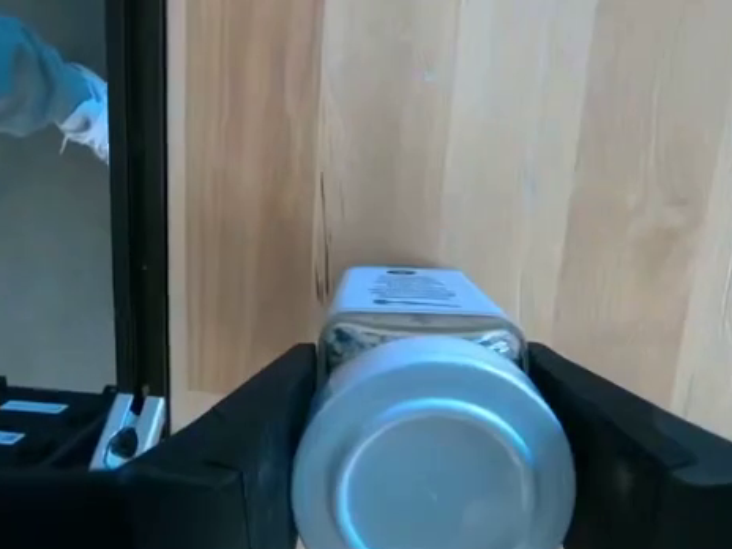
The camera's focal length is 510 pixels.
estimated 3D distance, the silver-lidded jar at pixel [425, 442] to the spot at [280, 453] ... 21 millimeters.
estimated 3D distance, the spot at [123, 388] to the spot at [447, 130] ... 154 millimeters.
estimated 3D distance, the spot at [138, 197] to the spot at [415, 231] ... 99 millimeters.
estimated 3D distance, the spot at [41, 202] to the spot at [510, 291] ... 983 millimeters.
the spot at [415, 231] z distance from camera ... 178 millimeters.
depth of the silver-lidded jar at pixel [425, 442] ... 72 millimeters.
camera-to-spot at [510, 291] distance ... 181 millimeters.
